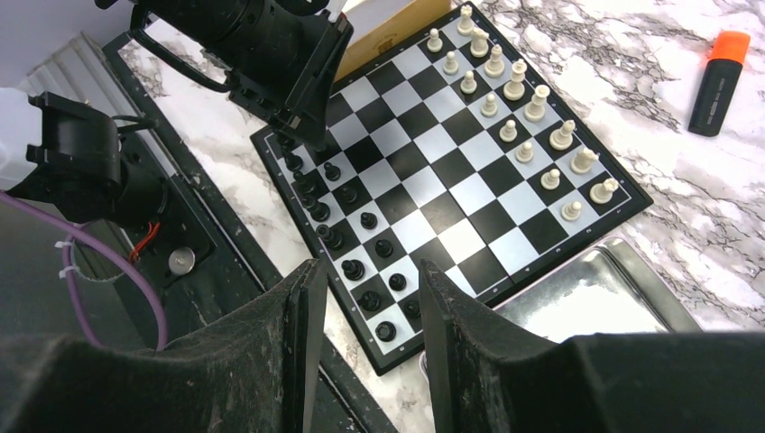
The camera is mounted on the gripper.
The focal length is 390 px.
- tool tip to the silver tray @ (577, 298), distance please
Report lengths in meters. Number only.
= 0.259
